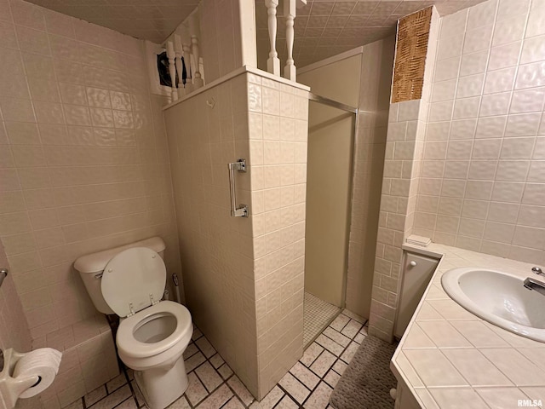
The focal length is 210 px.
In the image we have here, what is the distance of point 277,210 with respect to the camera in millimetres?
1151

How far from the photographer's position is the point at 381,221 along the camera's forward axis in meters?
1.52

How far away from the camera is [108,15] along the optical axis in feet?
4.00

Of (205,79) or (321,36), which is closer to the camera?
(205,79)

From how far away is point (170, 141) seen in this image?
1630 mm

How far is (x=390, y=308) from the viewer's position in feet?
5.17

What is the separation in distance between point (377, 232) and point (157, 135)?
5.91ft

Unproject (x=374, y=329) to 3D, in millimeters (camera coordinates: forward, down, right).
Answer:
(1698, 986, 804)

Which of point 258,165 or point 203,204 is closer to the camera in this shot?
point 258,165

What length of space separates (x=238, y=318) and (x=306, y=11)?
177cm

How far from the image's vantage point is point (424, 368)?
0.63 metres

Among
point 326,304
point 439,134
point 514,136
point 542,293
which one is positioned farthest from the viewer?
point 326,304

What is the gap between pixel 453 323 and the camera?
2.60ft

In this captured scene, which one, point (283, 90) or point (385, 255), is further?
point (385, 255)

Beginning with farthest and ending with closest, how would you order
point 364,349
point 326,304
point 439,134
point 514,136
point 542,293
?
point 326,304 > point 364,349 > point 439,134 > point 514,136 > point 542,293

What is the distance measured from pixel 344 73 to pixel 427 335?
1.73 metres

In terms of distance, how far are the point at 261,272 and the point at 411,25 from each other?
162 cm

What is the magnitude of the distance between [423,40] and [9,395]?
88.2 inches

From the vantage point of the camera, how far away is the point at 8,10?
1.07 meters

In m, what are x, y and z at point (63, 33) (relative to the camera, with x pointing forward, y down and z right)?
(1.21, -0.96, -1.18)

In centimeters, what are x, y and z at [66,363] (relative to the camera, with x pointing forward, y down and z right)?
(123, 91, -118)

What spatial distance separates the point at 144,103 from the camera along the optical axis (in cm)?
154

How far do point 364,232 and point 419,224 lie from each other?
391 mm
